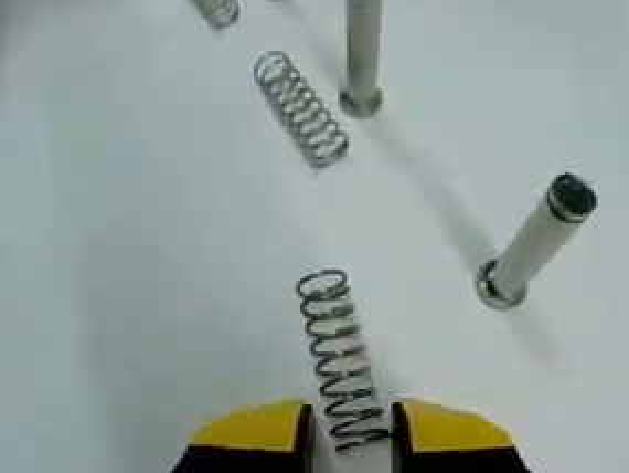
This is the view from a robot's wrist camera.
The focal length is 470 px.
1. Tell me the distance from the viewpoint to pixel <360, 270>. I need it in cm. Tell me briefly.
In this image, the depth of pixel <360, 270> is roughly 14.7 cm.
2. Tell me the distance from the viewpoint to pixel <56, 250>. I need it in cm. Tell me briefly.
In this image, the depth of pixel <56, 250> is roughly 15.6 cm.
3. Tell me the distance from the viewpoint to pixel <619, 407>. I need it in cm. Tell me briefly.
In this image, the depth of pixel <619, 407> is roughly 11.9 cm.
